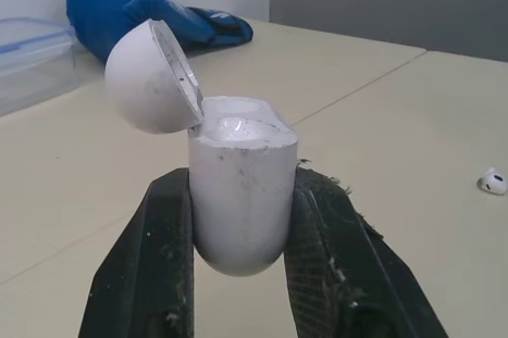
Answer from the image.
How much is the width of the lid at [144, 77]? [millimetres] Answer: 15 millimetres
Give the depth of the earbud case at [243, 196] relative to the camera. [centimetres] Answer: 7.4 centimetres
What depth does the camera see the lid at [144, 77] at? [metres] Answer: 0.071 metres
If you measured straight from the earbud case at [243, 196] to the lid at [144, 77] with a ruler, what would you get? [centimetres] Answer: 2.6 centimetres
